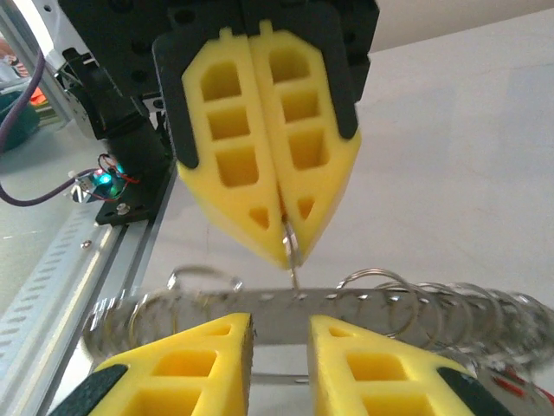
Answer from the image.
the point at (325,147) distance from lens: 92 millimetres
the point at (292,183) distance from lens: 90 millimetres
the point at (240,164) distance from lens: 93 millimetres
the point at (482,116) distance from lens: 359 millimetres
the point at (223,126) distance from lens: 92 millimetres
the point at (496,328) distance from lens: 115 millimetres
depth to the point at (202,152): 89 millimetres
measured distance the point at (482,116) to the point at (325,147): 347 millimetres
